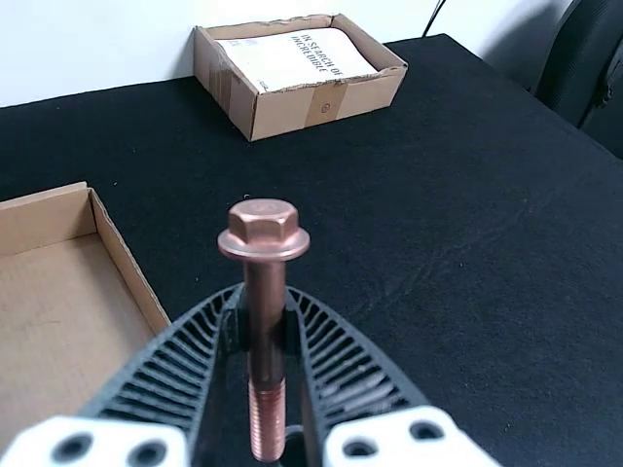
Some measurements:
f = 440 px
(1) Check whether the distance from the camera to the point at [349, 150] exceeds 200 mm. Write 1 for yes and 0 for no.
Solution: 1
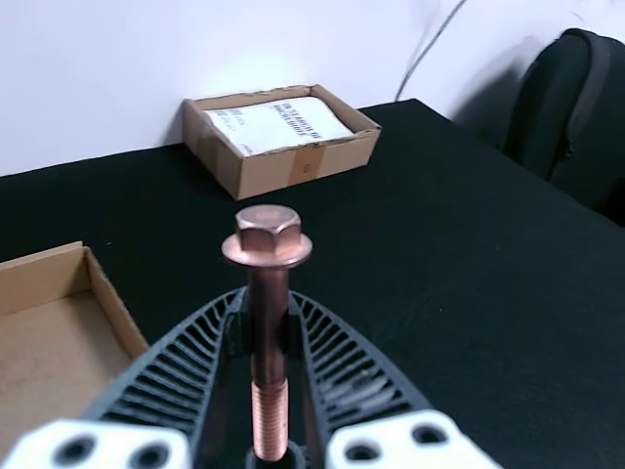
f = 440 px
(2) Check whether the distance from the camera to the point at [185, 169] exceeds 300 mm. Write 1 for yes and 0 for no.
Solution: 1
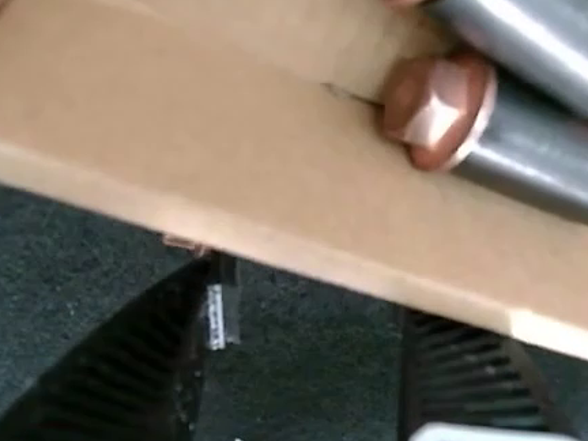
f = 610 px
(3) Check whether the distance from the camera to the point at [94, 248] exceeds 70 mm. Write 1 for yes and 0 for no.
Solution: 1
